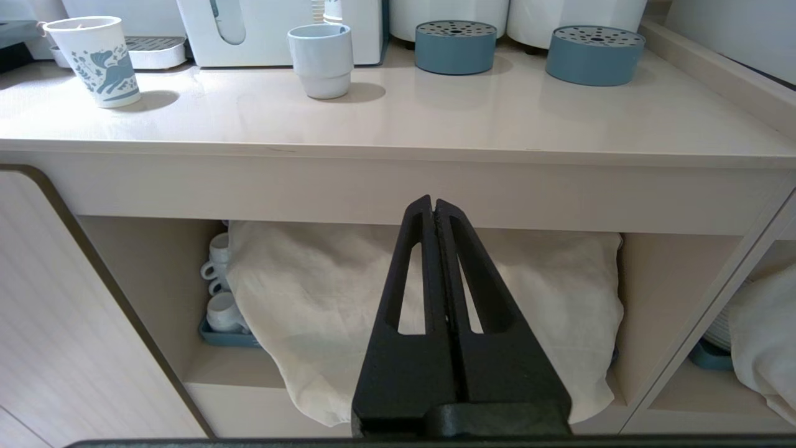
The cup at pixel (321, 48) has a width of 0.071 m.
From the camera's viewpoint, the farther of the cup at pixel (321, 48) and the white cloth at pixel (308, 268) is the white cloth.
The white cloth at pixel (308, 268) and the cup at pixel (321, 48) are 0.386 m apart.
